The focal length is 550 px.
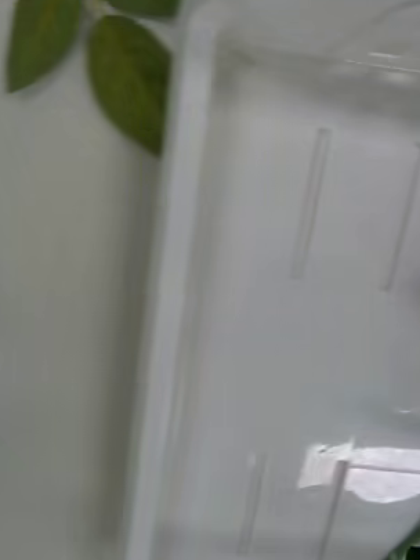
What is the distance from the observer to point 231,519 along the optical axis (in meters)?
0.319

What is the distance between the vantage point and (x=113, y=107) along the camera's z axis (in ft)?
0.852

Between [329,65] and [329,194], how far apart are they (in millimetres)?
59

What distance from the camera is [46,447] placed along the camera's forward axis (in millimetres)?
308

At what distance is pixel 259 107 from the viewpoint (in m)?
0.260

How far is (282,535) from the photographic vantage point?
0.323 meters

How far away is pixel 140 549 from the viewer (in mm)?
284

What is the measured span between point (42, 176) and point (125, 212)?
4.4cm

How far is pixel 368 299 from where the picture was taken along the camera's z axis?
28.8 centimetres

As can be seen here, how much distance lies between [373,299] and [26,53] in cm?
21.0

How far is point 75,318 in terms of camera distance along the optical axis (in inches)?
11.35

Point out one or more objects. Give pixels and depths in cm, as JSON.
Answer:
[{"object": "white plastic tray", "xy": [314, 309], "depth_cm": 28.8}]

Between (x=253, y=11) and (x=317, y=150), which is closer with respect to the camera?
(x=253, y=11)

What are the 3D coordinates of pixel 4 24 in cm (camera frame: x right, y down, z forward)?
(-9.5, -11.8, 24.8)

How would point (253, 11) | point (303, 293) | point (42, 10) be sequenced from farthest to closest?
point (303, 293), point (42, 10), point (253, 11)

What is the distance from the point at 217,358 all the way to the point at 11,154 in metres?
0.148

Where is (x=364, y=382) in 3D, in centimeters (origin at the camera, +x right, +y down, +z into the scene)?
(8.4, 5.6, 30.0)

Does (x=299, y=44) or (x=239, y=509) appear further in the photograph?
(x=239, y=509)
